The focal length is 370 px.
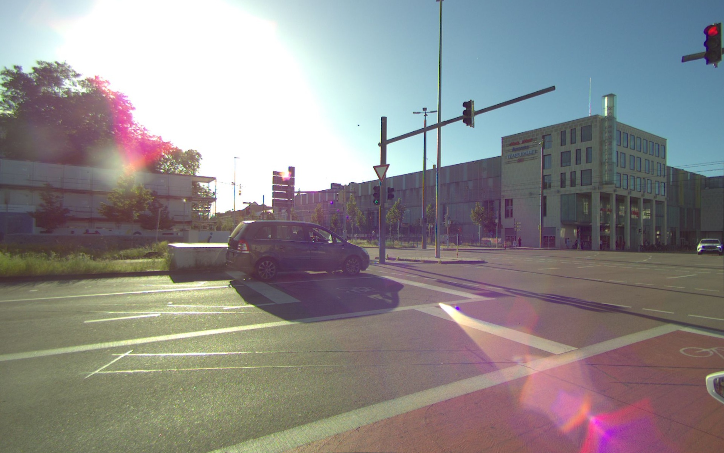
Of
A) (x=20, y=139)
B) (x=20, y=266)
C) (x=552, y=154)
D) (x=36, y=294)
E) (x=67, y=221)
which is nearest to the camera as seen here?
(x=36, y=294)

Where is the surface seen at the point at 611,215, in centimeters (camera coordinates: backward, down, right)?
(-6301, -218, 4192)

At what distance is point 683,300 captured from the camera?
8202mm

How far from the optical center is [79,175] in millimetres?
39978

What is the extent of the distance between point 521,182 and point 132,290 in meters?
72.1

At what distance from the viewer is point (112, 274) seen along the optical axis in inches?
400

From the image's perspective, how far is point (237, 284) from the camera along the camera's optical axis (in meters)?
9.05

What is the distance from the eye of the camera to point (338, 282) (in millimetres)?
9713

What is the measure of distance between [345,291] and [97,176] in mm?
44049

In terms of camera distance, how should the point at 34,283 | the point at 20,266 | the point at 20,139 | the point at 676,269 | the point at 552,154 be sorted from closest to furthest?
the point at 34,283
the point at 20,266
the point at 676,269
the point at 20,139
the point at 552,154

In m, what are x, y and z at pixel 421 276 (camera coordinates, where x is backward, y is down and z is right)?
(-11.33, 1.37, 1.72)

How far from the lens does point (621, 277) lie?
39.9 ft

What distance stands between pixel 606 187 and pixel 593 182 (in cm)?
381

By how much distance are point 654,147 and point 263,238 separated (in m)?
87.3

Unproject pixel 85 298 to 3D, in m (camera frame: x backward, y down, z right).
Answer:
(-7.27, 1.29, -5.48)

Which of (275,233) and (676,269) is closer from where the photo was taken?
(275,233)

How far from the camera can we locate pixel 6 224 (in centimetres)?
3553

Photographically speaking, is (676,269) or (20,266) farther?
(676,269)

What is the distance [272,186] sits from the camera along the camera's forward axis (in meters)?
32.5

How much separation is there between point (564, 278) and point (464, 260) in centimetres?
624

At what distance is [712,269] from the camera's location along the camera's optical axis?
15675 mm

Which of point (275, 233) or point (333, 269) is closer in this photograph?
point (275, 233)

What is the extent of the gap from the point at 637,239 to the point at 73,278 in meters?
82.3
